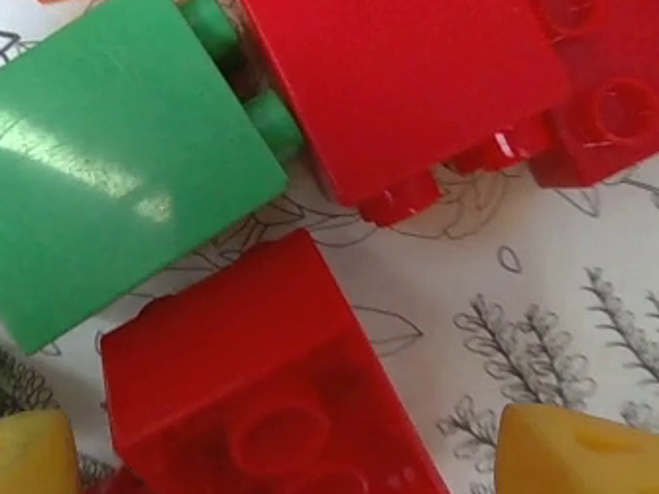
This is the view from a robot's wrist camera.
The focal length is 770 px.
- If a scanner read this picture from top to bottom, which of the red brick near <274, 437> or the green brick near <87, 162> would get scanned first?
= the green brick
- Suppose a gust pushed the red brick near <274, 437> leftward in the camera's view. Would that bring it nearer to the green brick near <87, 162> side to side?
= yes
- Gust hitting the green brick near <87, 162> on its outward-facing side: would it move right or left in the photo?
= right
